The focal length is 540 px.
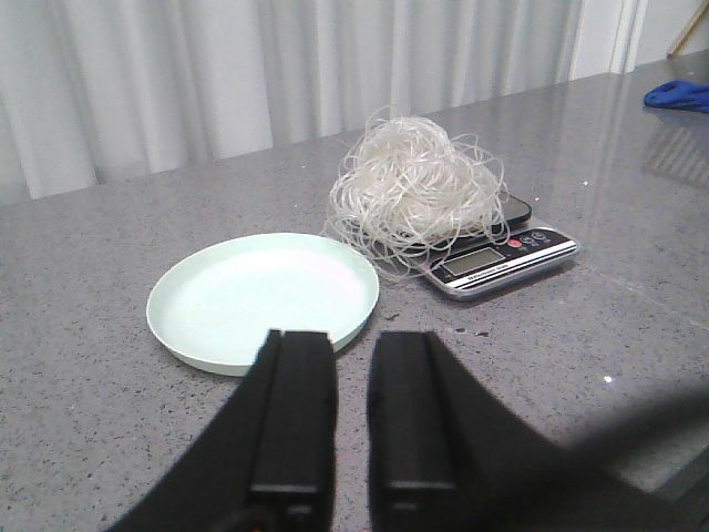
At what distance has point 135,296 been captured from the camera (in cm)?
47.5

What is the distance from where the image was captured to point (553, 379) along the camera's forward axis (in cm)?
36.8

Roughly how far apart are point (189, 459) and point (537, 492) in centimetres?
4.4

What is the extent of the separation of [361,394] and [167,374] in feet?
0.46

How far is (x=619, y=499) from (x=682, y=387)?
35.3 centimetres

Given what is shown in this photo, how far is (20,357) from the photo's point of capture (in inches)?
16.07

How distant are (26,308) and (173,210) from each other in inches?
7.94

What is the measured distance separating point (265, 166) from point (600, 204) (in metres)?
0.42

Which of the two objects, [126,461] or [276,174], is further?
[276,174]

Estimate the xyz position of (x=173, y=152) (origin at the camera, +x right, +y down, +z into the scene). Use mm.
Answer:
(-248, -121, 743)

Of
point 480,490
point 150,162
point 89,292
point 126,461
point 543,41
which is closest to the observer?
point 480,490

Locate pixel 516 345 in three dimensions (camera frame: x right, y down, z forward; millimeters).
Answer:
(118, 76, 400)

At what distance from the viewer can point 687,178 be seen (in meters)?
0.66

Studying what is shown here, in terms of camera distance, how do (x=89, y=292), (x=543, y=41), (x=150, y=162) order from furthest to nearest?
(x=543, y=41) > (x=150, y=162) > (x=89, y=292)

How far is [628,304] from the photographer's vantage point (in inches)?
17.37

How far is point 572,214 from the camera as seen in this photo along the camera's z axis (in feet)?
1.93

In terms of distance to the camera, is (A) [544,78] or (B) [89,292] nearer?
(B) [89,292]

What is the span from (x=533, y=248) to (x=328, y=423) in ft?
1.41

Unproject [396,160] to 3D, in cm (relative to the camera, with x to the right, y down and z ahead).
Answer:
(3.7, -7.3, 49.0)

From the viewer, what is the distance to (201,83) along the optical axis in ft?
2.47

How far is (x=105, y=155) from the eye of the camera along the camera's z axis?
28.42 inches

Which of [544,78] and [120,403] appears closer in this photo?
[120,403]

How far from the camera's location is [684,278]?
0.47 m
